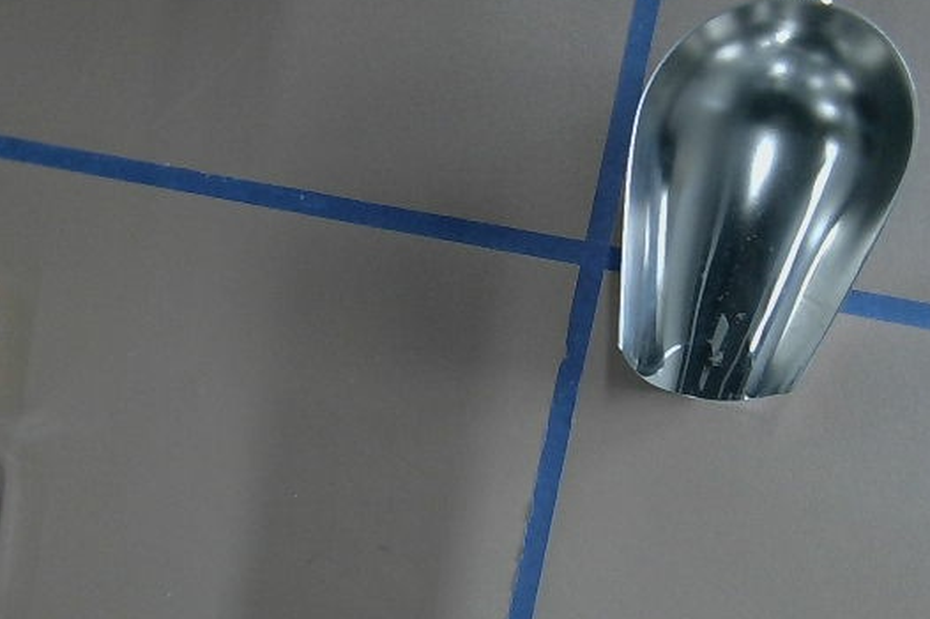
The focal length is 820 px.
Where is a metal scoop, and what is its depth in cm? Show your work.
Position in the image: (775, 131)
Endpoints: (635, 120), (883, 219)
Size in the image = sqrt((883 - 635)^2 + (219 - 120)^2) = 267 px
True size: about 9.6 cm
Distance = focal length * true size / size in the image = 820 * 9.6 / 267 = 29.5 cm
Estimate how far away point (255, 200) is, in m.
0.354
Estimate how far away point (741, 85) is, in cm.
29.5
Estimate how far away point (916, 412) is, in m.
0.328
